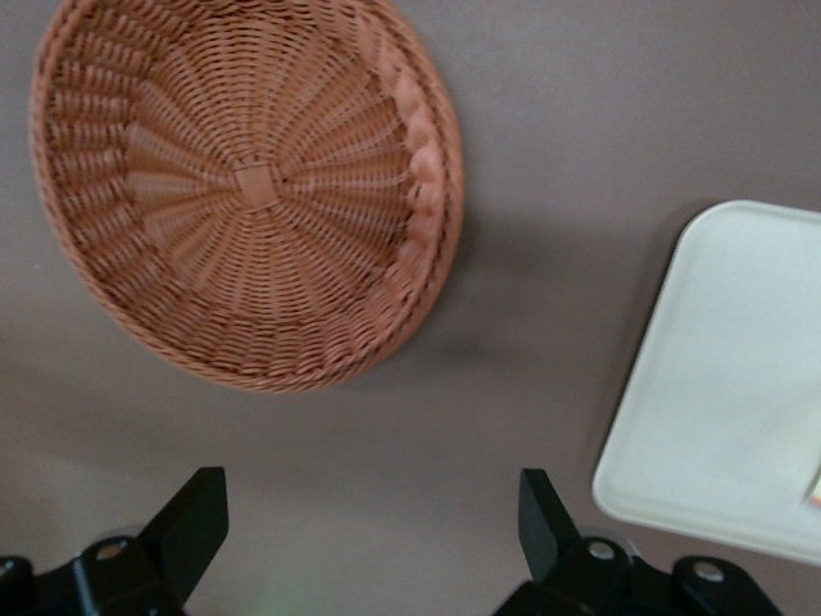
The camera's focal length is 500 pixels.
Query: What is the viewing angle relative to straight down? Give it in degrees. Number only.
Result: 21
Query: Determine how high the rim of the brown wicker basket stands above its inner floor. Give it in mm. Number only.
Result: 45
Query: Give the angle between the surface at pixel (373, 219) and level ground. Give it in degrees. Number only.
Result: 2
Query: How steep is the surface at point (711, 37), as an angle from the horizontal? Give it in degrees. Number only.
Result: 0
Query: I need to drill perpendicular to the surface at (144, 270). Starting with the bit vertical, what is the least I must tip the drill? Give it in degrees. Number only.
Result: 58
